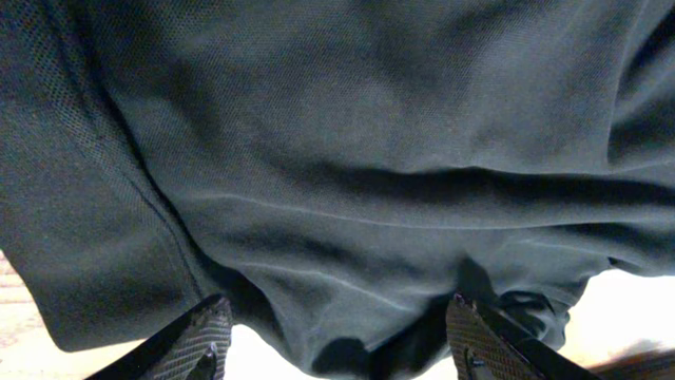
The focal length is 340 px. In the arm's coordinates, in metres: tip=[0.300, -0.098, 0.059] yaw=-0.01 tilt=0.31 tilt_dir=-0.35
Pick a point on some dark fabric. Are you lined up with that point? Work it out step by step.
Dark fabric: pixel (333, 159)
Spot straight below the gripper: (296, 194)
Gap right in the picture ≈ 0.018 m
Gap up in the picture ≈ 0.011 m
Picture right, in the arm's axes = (cos(yaw), sin(yaw)) = (cos(-0.01), sin(-0.01)) = (1.000, -0.010)
Picture up, in the arm's axes = (-sin(yaw), cos(yaw)) = (0.010, 1.000)
Move = gap right · picture right + gap up · picture up = 0.018 · (1.000, -0.010) + 0.011 · (0.010, 1.000) = (0.018, 0.011) m
Goal = tip + move = (0.300, -0.098) + (0.018, 0.011) = (0.318, -0.087) m
Distance to move = √(0.018² + 0.011²) = 0.021 m
Lined up (within 0.02 m)? 0.021 ≥ 0.02, so no
